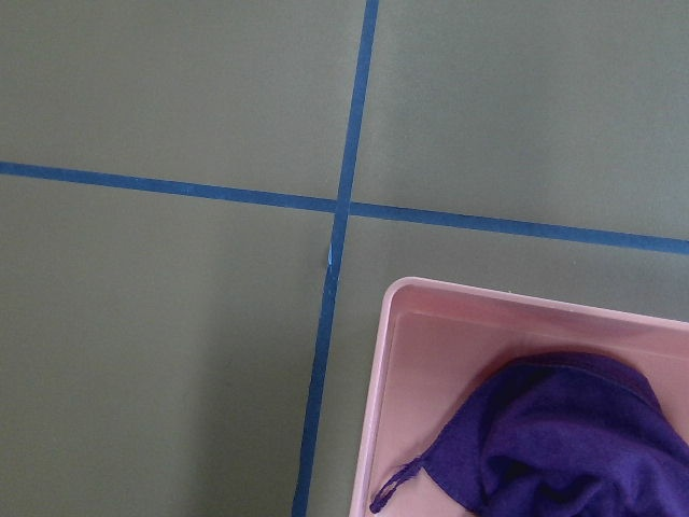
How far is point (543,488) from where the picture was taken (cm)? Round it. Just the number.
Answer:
31
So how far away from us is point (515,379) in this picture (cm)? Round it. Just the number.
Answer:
33
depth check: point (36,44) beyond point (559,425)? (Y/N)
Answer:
Y
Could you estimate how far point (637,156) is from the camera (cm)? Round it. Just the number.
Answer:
37
